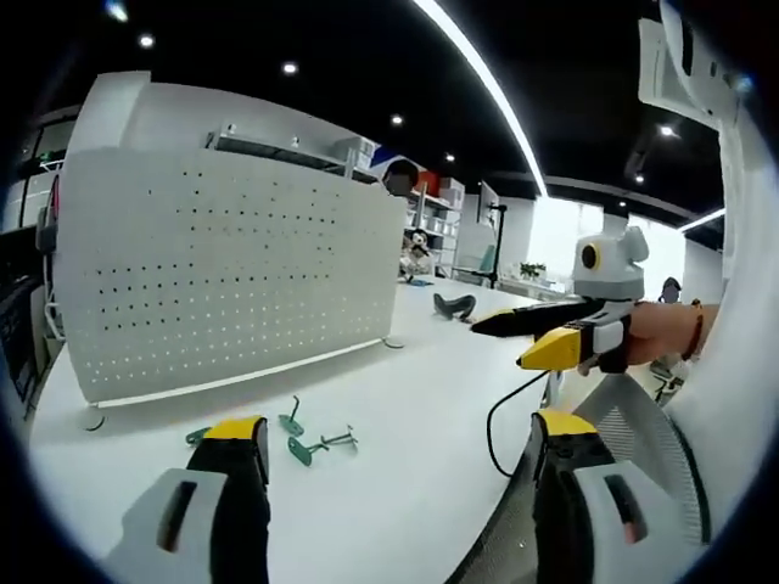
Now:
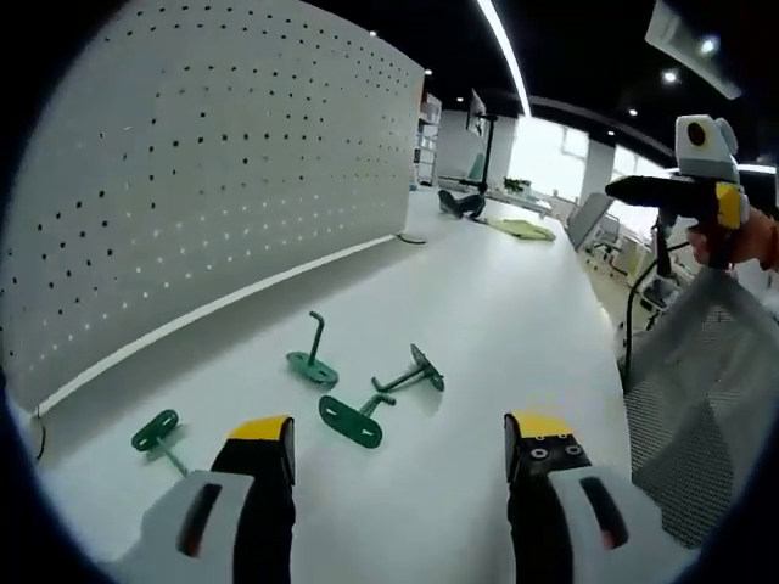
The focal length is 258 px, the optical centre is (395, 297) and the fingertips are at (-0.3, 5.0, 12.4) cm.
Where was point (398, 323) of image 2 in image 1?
[361, 412]
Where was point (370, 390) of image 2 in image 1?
[318, 441]
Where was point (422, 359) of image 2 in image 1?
[350, 430]
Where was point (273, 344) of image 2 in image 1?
[266, 409]
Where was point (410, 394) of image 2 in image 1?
[340, 449]
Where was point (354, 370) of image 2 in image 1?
[317, 431]
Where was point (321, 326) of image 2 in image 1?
[297, 403]
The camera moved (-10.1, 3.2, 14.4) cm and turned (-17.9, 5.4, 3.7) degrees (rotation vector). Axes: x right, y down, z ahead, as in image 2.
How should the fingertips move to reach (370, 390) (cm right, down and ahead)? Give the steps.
Match in image 1: (318, 441)
Lens distortion: too large to triangulate
Depth by eye ≈ 17.7 cm
Right of the camera ≈ -1.8 cm
Down from the camera ≈ 6.6 cm
From the fingertips = (right, down, depth) − fingertips = (-1.8, 6.6, 17.7) − (-0.3, 5.0, 12.4) = (-1.5, 1.6, 5.3) cm
Between the fingers? no
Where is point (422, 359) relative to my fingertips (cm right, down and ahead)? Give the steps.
Match in image 1: (350, 430)
Lens distortion: too large to triangulate
Depth by eye ≈ 18.5 cm
Right of the camera = (x − centre x) × depth / focal length = (422 − 395) × 18.5 / 258 = 1.9 cm
Down from the camera = (y − centre y) × depth / focal length = (359 − 297) × 18.5 / 258 = 4.4 cm
From the fingertips = (right, down, depth) − fingertips = (1.9, 4.4, 18.5) − (-0.3, 5.0, 12.4) = (2.2, -0.6, 6.1) cm
Between the fingers? no
